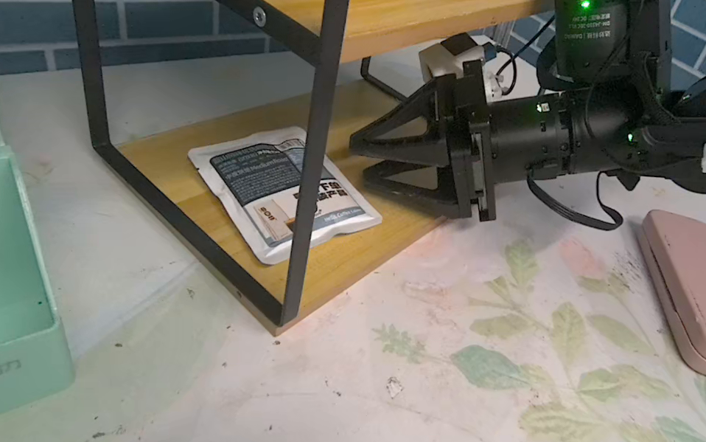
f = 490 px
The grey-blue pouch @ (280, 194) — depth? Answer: It's about 36.3 centimeters away.
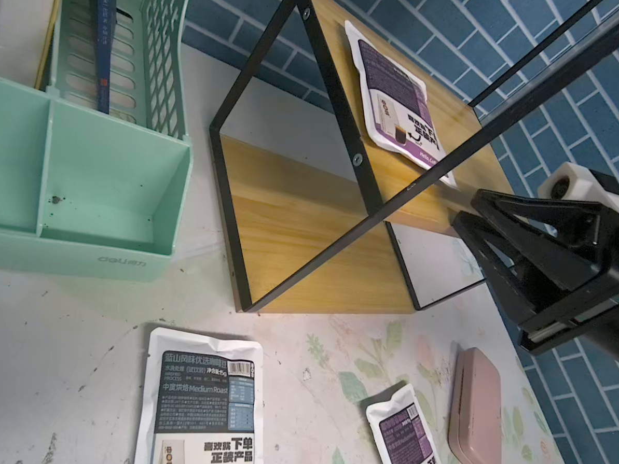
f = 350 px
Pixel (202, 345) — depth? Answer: It's about 26.9 centimeters away.
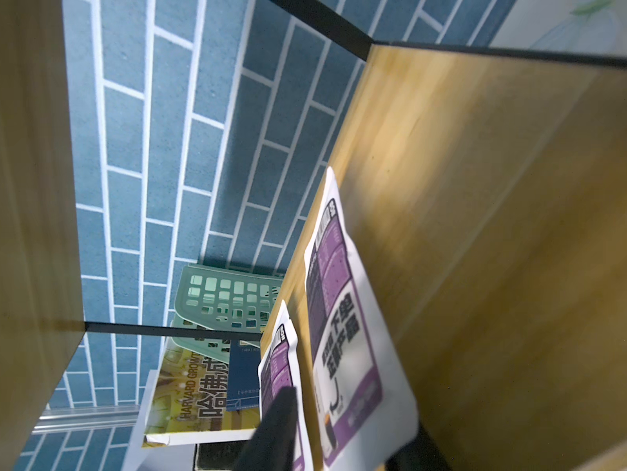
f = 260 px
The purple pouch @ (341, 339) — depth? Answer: It's about 9.7 centimeters away.
